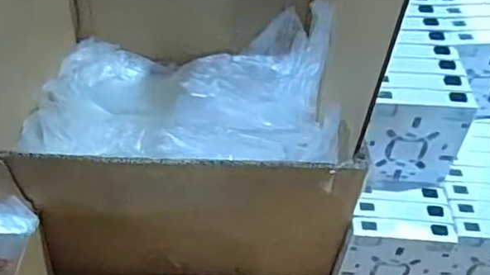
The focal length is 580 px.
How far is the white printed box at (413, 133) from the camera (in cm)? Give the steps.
Endpoints: (365, 138), (465, 137)
Physical span ≈ 8.5 cm
Span in pixels = √((465 − 365)² + (138 − 137)²) = 100 px
Distance from the camera = focal length × physical span / span in pixels = 580 × 8.5 / 100 = 49.3 cm
